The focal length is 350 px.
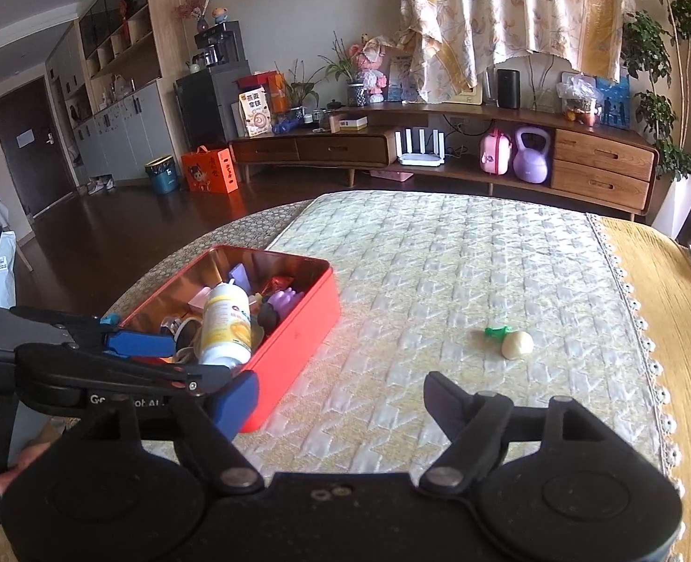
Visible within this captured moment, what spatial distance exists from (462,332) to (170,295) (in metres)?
0.334

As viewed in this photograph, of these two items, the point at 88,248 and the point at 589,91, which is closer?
the point at 589,91

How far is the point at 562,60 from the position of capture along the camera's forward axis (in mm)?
1233

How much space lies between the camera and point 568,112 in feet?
4.157

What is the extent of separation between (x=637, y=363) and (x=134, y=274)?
1961mm

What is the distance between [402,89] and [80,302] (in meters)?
2.139

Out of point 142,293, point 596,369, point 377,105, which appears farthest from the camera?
point 377,105

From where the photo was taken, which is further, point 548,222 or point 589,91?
point 589,91

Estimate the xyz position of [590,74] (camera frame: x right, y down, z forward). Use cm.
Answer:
(115.9, -99.6, 112.4)

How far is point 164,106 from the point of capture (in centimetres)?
231.6

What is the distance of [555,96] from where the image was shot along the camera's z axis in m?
1.385

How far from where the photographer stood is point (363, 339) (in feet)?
1.152

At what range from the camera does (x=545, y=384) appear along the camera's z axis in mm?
269

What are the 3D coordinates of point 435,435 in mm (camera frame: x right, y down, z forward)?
(72, 121, 250)

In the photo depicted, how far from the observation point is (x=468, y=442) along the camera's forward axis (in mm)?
66

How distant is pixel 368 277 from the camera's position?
0.438 meters

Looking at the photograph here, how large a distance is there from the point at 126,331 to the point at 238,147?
7.439ft

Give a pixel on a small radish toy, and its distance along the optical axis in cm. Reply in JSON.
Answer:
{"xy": [514, 341], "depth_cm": 29.3}
